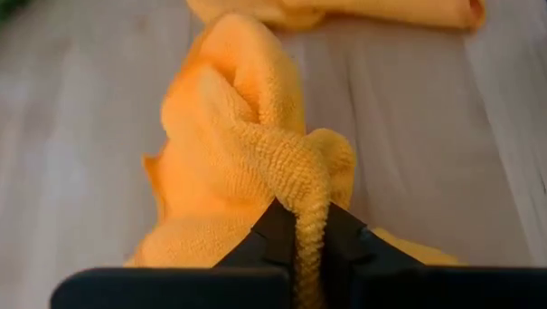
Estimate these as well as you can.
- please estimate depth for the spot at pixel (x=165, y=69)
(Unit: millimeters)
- Estimated at 243 mm.
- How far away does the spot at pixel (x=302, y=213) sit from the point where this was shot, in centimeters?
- 8.3 cm or so.
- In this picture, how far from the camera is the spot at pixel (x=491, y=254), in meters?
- The spot at pixel (x=491, y=254) sits about 0.141 m away.
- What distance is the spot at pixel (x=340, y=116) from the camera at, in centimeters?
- 18.5 cm, roughly.
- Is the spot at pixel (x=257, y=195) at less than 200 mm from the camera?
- yes
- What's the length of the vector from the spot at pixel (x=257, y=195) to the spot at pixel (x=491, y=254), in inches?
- 4.8 in or so.
